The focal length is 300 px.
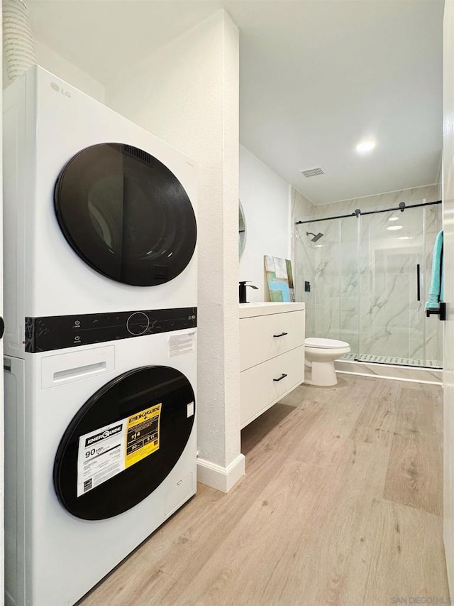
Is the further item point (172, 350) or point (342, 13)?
point (342, 13)

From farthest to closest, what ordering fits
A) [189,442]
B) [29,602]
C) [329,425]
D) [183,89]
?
1. [329,425]
2. [183,89]
3. [189,442]
4. [29,602]

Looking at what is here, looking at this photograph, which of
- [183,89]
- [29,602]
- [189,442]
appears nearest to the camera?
[29,602]

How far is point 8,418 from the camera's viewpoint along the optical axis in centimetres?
83

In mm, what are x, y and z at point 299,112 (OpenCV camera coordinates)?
(533, -1394, 2199)

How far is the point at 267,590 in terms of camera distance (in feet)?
3.08

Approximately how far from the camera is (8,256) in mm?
838

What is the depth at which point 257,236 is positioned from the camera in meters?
2.92

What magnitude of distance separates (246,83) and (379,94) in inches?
35.5

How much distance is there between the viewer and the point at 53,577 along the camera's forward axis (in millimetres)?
821

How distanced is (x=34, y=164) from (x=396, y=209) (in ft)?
12.0

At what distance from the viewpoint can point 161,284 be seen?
1.12m

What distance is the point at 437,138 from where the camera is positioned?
8.27ft

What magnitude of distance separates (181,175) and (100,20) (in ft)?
3.17

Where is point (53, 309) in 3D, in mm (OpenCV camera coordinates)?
(-471, 17, 814)

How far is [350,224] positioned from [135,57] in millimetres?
2912

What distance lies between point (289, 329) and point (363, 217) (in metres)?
2.31

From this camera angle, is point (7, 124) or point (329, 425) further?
point (329, 425)

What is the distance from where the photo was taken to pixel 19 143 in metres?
0.83

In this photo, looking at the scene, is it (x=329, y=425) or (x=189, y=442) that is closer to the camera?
(x=189, y=442)

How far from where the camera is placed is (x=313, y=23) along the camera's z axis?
1.49 metres

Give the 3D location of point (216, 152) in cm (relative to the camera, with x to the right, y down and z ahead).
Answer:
(-5, -70, 140)

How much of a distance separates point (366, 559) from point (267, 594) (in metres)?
0.38
